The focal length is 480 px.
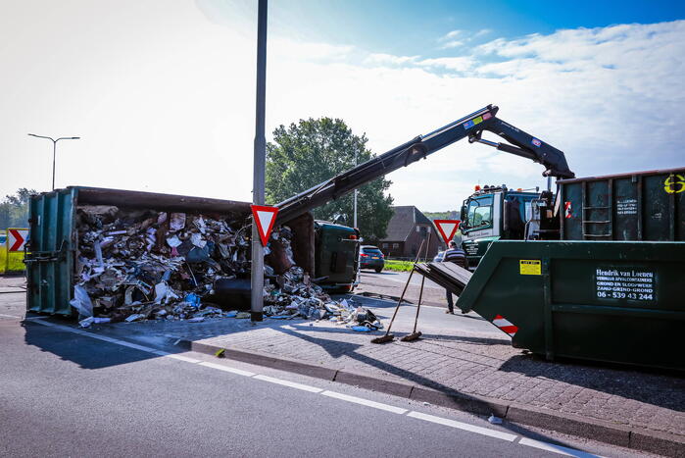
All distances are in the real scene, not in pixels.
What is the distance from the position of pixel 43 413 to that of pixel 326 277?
388 inches

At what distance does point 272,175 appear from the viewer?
180 feet

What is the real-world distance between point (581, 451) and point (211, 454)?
8.77 feet

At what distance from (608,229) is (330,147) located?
4757 cm

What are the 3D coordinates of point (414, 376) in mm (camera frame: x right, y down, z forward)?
(756, 1552, 5023)

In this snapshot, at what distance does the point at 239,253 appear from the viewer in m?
12.3

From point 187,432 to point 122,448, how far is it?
0.48 m

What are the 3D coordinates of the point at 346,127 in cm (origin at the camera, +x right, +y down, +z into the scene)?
(45, -1176, 5488)

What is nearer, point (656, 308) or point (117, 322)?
point (656, 308)

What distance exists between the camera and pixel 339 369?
5312 mm

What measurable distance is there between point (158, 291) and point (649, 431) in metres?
8.84

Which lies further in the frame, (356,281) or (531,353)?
(356,281)

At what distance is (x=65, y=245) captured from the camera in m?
9.21

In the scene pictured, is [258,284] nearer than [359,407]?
No

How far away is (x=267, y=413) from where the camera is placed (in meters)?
4.17

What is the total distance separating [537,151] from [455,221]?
303 cm

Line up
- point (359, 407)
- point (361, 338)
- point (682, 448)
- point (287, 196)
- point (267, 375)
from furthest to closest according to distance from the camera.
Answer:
point (287, 196), point (361, 338), point (267, 375), point (359, 407), point (682, 448)

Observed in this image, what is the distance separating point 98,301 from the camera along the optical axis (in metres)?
9.18

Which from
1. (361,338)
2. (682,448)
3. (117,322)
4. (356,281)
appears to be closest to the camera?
(682,448)

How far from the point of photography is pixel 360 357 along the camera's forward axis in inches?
232

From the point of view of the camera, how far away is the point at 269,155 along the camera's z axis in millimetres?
57094

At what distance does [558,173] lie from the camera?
46.1 feet

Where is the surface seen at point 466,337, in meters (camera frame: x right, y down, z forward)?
(1.87, 1.63, 7.15)
